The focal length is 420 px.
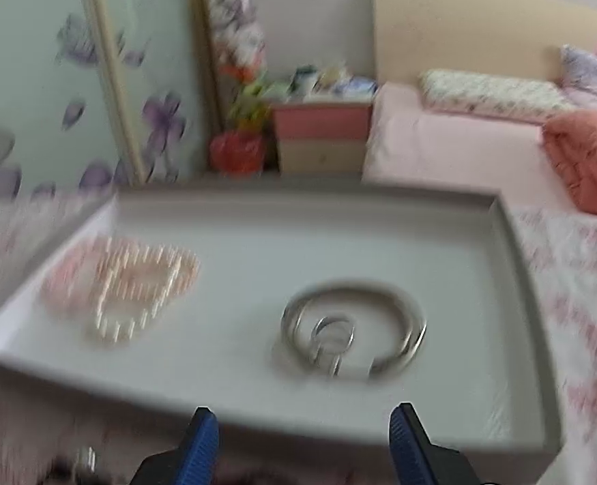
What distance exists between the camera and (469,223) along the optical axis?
29.3 centimetres

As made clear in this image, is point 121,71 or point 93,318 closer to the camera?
point 93,318

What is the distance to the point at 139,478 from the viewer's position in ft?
0.248

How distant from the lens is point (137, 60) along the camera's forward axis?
156.0 cm

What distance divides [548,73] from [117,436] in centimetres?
226.6

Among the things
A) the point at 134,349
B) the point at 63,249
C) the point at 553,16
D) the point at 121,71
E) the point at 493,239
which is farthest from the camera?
the point at 553,16

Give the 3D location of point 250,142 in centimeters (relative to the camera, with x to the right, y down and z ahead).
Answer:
(-23.2, -49.6, 202.6)

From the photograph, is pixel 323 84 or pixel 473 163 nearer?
pixel 473 163

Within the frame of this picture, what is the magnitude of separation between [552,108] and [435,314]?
1671 mm

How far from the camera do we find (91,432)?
18.0 centimetres

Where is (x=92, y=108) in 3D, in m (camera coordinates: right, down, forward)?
(-0.745, -0.514, 1.362)

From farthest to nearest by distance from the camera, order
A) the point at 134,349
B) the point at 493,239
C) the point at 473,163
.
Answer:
the point at 473,163 → the point at 493,239 → the point at 134,349

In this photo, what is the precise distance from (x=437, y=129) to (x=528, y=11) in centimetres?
99.1

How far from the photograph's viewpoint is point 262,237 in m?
0.316

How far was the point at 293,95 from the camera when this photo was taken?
1.933 m

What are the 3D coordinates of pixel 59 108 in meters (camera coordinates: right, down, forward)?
(-0.789, -0.478, 1.203)

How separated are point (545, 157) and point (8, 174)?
1671 millimetres

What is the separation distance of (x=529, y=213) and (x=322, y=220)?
0.181 m

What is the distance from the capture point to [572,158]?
1063 mm

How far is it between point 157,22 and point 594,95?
6.696 ft

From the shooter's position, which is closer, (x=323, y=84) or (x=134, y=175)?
(x=134, y=175)

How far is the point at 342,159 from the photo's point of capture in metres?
1.979

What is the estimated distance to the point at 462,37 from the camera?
5.852 ft
